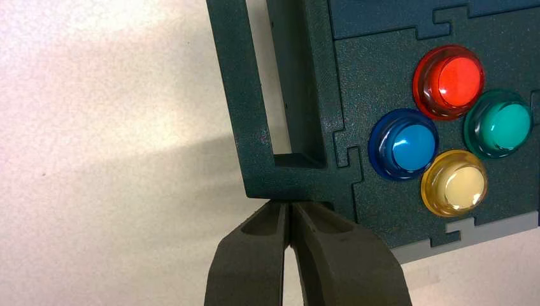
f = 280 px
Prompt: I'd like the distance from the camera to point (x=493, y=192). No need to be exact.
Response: 14 cm

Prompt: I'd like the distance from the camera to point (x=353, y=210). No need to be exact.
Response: 13 cm

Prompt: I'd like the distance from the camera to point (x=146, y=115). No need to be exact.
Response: 19 cm

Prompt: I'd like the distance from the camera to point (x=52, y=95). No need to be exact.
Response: 18 cm

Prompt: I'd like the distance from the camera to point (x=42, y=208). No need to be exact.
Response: 19 cm

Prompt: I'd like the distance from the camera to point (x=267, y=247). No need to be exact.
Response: 8 cm

